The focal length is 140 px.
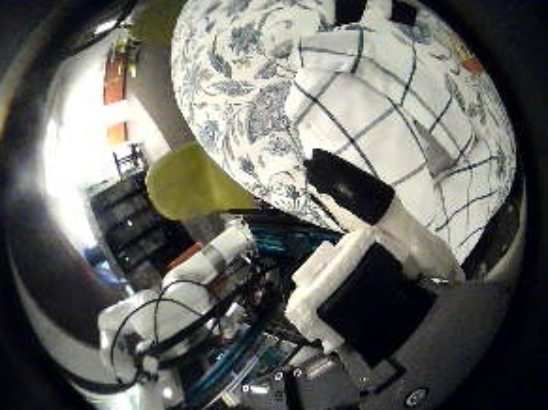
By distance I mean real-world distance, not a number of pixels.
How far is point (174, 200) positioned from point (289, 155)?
0.803 metres

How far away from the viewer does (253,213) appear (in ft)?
1.508

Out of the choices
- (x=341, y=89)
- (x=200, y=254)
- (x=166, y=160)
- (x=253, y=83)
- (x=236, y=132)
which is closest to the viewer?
(x=341, y=89)

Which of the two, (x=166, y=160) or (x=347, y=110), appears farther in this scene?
(x=166, y=160)

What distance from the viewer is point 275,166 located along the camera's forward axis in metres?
0.259

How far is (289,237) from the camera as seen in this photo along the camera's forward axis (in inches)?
16.26

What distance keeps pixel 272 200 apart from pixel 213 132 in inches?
8.32

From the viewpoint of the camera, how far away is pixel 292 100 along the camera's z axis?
140 mm

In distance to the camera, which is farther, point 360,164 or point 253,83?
point 253,83

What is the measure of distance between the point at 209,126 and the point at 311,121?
26.4 cm

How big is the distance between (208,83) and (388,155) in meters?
0.362

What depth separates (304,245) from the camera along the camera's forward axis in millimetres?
395

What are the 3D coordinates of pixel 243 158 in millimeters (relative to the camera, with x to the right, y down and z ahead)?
(-62, -97, 288)

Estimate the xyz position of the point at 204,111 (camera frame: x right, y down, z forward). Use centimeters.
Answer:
(-16.3, -22.5, 28.2)

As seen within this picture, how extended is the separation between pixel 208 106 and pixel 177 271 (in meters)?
0.441

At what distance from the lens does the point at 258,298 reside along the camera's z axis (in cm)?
52.1

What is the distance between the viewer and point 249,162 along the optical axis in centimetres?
28.5

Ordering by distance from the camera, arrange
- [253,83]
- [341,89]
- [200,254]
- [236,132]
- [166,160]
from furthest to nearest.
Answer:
[166,160] > [200,254] > [236,132] > [253,83] > [341,89]

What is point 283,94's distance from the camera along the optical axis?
0.624 feet

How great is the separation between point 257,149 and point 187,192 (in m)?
0.728

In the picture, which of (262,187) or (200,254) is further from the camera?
(200,254)

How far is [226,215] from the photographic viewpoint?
0.548 meters

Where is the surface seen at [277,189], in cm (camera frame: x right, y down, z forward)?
(0.8, -3.1, 27.9)
